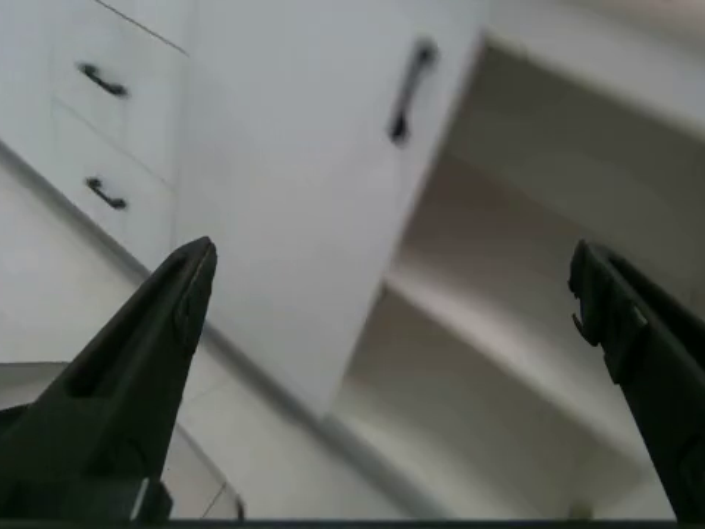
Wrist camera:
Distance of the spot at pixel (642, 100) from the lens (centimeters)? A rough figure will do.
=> Its depth is about 36 cm.
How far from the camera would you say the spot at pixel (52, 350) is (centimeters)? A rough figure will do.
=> Around 87 cm.
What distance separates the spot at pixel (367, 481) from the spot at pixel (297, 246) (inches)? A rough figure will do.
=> Best guess: 17 in.
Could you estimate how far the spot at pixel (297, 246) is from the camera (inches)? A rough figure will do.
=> It's about 27 in away.
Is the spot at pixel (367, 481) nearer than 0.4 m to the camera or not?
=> no
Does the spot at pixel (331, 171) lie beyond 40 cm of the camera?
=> yes
